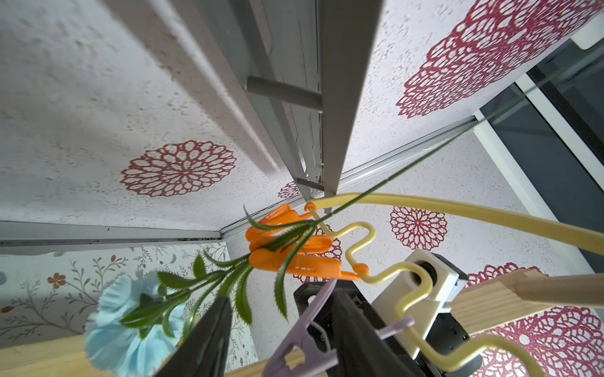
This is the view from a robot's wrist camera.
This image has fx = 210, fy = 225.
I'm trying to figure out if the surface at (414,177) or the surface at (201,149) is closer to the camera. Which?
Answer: the surface at (201,149)
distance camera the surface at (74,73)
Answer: 15.5 cm
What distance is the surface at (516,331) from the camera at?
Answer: 58.0 cm
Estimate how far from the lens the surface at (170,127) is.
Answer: 24.0 cm
